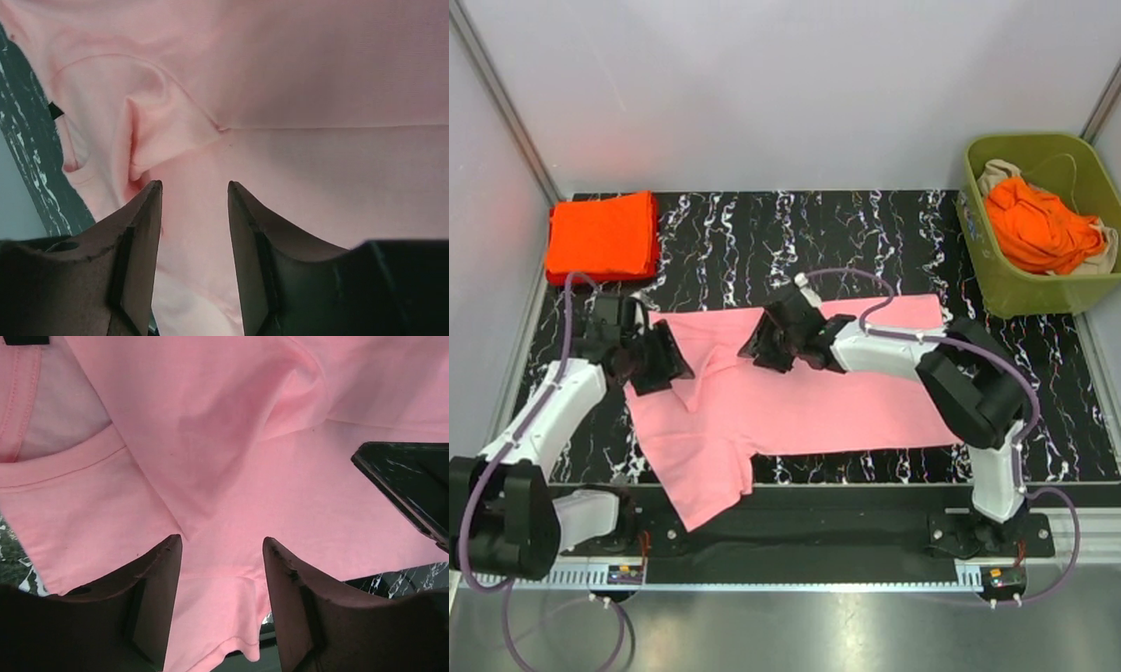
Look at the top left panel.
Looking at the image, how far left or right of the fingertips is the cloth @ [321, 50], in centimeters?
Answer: right by 5 cm
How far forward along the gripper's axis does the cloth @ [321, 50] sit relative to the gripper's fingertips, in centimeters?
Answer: roughly 3 cm
